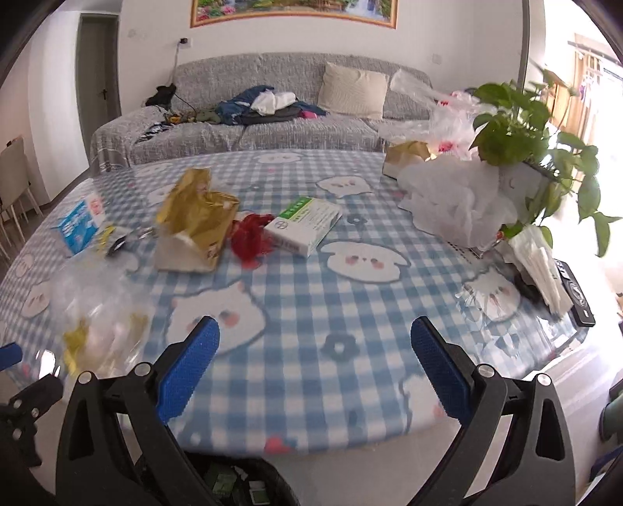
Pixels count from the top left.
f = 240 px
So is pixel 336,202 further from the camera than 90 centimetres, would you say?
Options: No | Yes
No
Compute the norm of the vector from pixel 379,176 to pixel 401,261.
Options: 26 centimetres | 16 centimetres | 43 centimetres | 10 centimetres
26 centimetres
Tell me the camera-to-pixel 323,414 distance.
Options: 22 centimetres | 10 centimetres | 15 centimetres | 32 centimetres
15 centimetres
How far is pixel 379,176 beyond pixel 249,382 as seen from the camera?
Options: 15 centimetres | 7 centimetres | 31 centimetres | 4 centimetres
31 centimetres
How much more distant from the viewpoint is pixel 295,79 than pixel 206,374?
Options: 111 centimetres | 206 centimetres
111 centimetres
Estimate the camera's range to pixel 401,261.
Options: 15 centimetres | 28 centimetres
28 centimetres
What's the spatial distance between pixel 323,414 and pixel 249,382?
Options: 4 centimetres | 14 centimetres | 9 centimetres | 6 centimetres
6 centimetres
